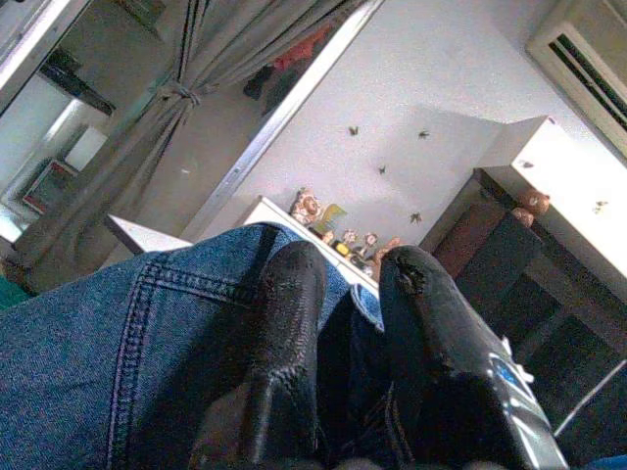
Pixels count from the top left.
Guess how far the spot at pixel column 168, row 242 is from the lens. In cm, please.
84.2
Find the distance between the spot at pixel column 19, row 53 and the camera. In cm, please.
116.4
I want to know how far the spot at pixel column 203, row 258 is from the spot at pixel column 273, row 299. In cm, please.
9.3
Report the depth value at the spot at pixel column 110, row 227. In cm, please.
73.7
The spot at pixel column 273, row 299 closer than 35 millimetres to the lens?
no
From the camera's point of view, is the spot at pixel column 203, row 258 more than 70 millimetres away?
yes
